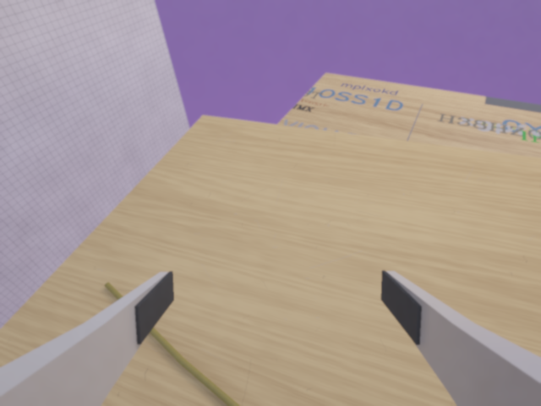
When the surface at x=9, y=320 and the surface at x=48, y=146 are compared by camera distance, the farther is the surface at x=48, y=146.
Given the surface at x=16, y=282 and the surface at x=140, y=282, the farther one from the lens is the surface at x=16, y=282.
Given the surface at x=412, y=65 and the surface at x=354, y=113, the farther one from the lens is the surface at x=412, y=65.
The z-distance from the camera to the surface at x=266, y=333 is 20.4 cm.
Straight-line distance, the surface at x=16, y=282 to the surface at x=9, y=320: 35.0 cm.
